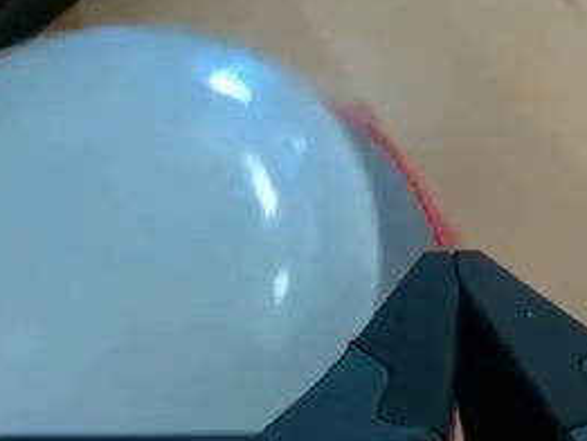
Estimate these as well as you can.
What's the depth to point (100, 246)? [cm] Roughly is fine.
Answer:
12 centimetres
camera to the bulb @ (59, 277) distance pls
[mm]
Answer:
117 millimetres
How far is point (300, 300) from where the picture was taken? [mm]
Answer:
113 millimetres
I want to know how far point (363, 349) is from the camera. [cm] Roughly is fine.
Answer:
8 centimetres
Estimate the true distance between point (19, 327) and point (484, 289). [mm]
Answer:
68 millimetres
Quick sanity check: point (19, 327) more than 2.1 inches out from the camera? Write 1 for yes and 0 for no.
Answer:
1
